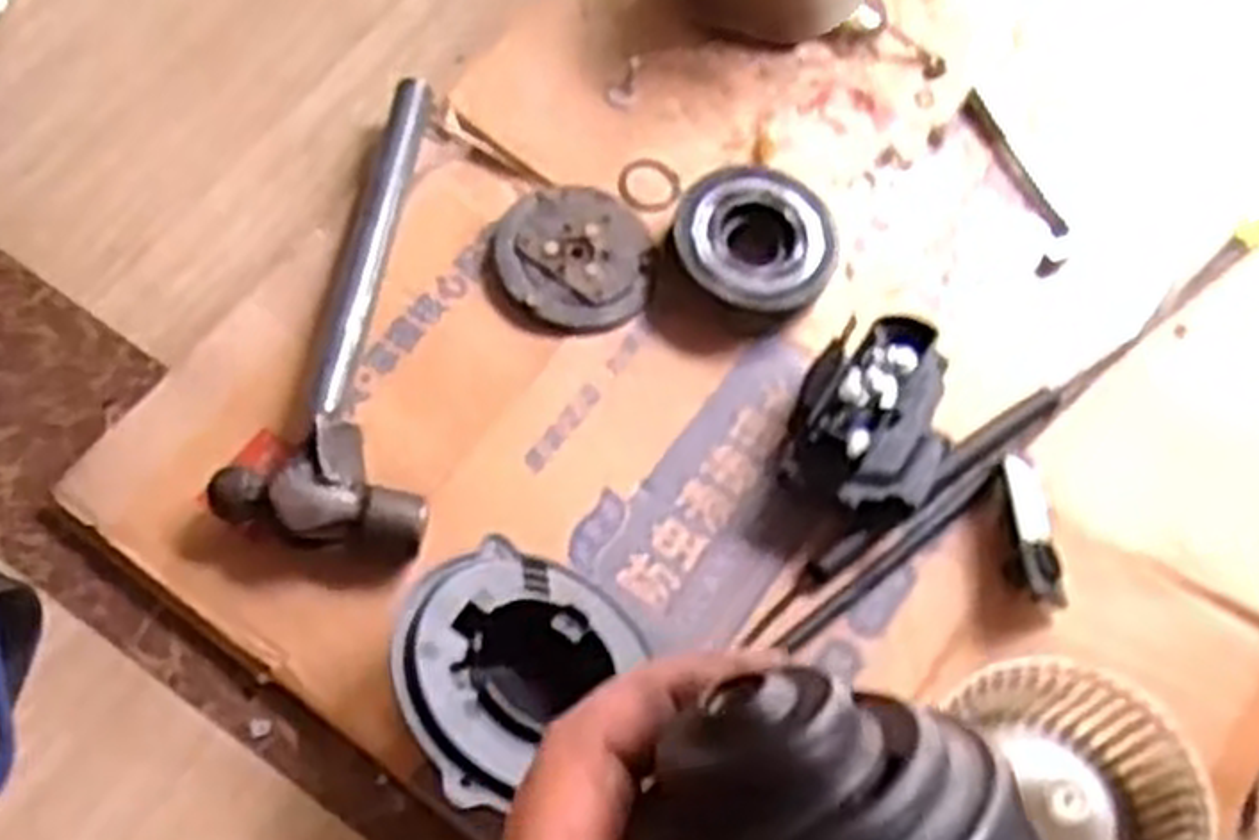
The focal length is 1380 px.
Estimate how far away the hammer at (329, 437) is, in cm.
84.5
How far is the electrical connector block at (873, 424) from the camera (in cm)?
81.7
